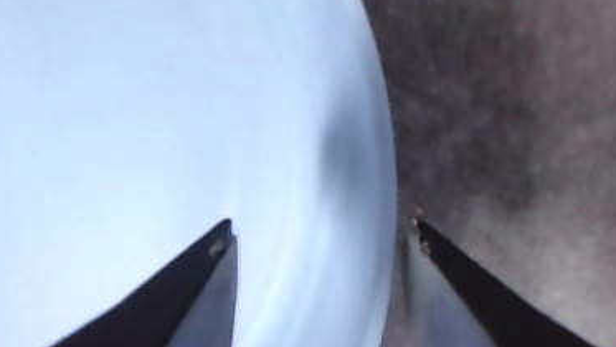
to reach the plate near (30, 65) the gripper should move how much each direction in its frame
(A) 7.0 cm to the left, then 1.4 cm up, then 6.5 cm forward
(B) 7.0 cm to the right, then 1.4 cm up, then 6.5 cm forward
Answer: A
